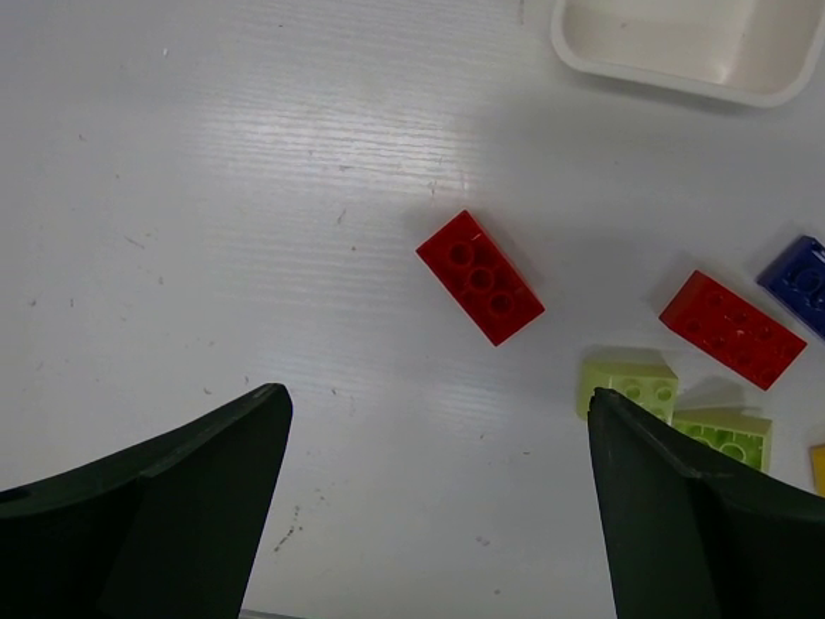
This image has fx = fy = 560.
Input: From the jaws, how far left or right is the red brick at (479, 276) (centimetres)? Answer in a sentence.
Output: Taken left-right from the claw, the red brick at (479, 276) is located 2cm right.
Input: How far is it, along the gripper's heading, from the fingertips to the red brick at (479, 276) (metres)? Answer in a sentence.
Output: The approach depth from the fingertips to the red brick at (479, 276) is about 0.12m.
